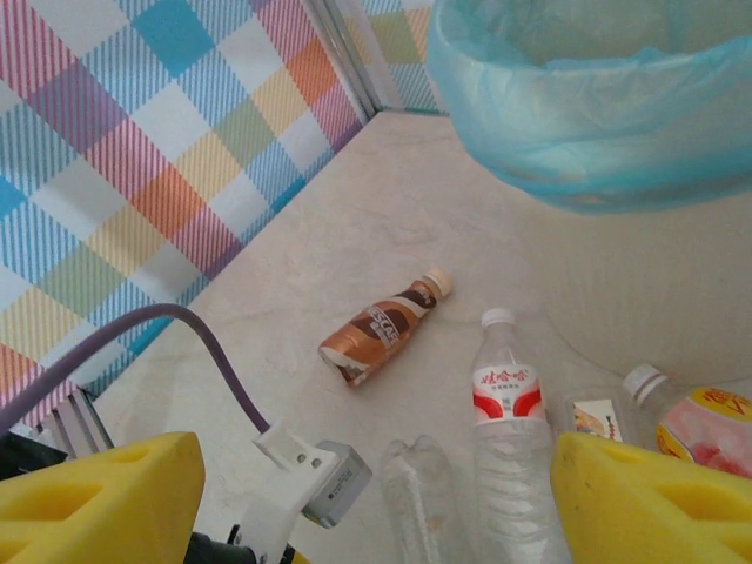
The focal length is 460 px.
<question>The white-capped bottle at (x=521, y=529) — how far ahead of the fingertips along the approach axis?</question>
<answer>14.4 centimeters</answer>
<question>How far back from the lens is the pink bottle at (x=703, y=423)?</question>
<answer>29.9 centimeters</answer>
<question>For the next grasp on the pink bottle at (x=703, y=423), shift left or shift right?</question>
<answer>Right</answer>
<question>After going 13 centimeters forward, am I still short of the white cap at (x=646, y=376)?</question>
<answer>Yep</answer>
